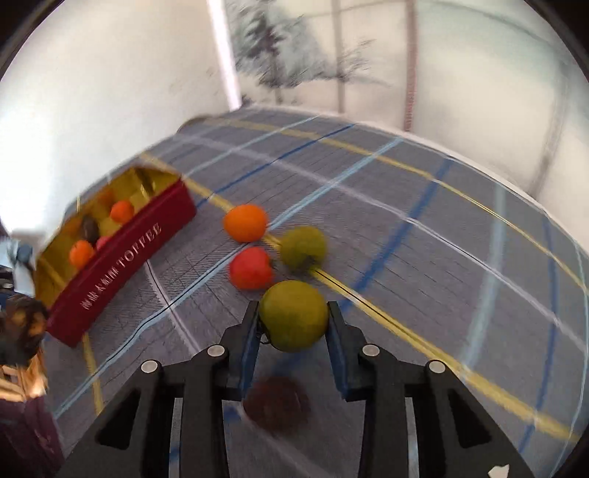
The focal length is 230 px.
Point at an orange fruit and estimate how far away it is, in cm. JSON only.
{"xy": [246, 221], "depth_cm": 19.1}
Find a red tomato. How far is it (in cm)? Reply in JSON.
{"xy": [250, 269], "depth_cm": 15.9}
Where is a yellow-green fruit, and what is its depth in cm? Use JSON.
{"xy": [293, 309], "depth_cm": 10.2}
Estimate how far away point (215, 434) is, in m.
0.043
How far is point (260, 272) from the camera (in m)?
0.159
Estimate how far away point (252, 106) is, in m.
0.624
